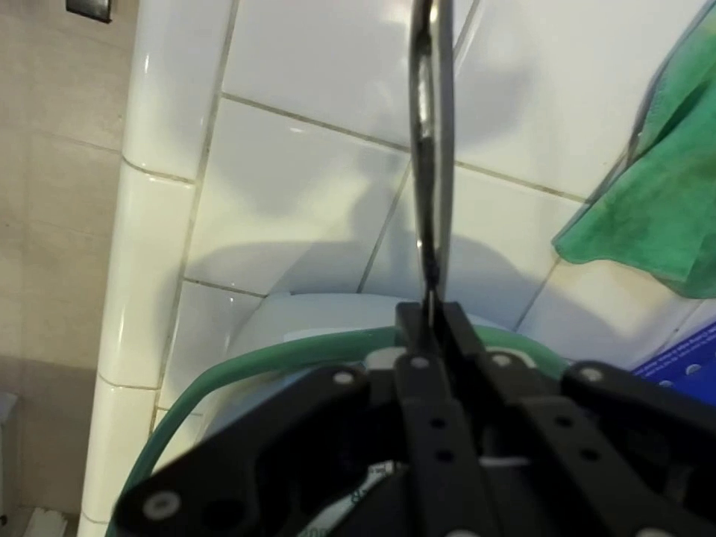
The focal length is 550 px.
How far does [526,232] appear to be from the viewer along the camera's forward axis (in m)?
0.326

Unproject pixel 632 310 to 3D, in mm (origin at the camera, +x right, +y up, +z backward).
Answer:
(181, -28, -369)

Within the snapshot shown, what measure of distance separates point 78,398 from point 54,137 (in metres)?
0.856

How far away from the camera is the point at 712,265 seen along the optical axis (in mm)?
343

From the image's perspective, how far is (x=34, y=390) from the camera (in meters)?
1.617

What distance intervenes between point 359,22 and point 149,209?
5.71 inches

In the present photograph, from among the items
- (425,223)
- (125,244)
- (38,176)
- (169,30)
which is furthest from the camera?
(38,176)

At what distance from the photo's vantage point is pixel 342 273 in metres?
0.329

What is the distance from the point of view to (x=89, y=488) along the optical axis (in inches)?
16.36

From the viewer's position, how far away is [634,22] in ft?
0.879

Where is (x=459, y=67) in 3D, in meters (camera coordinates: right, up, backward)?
(0.049, 0.098, -0.269)

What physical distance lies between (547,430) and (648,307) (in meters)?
0.315

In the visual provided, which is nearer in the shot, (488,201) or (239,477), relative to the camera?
(239,477)

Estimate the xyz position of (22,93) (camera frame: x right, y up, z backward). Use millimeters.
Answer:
(-713, 371, -1135)

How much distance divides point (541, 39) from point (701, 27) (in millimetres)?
73

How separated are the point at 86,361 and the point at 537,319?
1537mm

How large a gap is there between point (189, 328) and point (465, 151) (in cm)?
19.6

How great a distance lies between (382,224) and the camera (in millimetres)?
313

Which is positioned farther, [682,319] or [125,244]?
[682,319]

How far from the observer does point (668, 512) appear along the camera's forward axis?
0.247 ft

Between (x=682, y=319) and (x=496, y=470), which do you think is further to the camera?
(x=682, y=319)

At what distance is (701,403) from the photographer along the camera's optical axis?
0.373 feet

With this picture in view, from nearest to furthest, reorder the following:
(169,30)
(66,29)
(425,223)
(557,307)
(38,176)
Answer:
(425,223)
(169,30)
(557,307)
(66,29)
(38,176)
